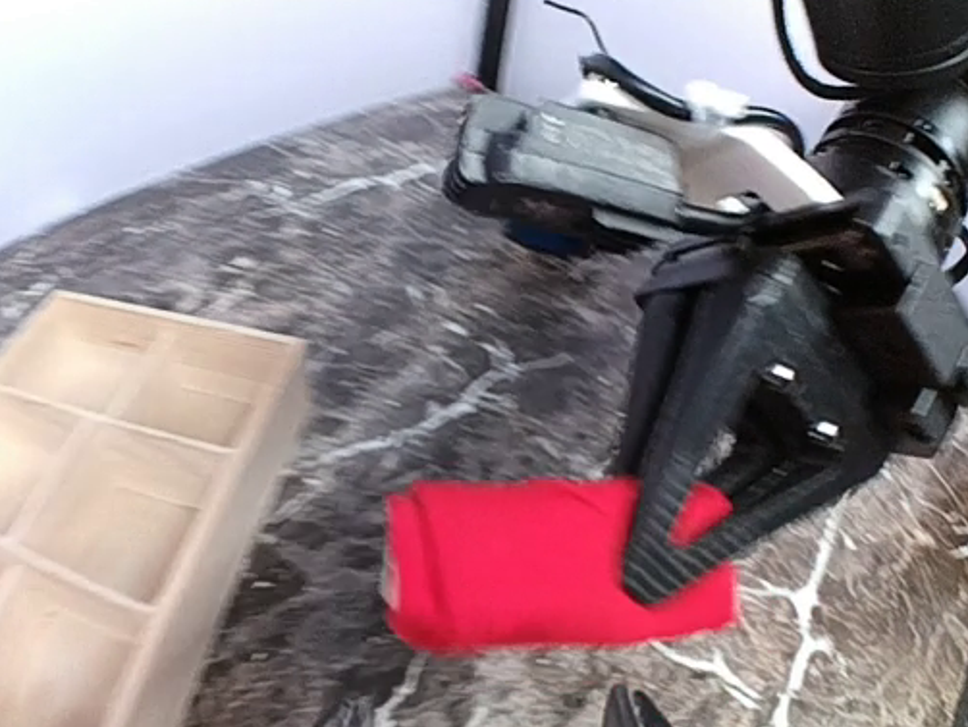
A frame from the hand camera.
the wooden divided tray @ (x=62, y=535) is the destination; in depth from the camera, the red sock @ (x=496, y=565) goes farther
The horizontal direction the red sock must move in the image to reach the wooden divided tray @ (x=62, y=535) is left.
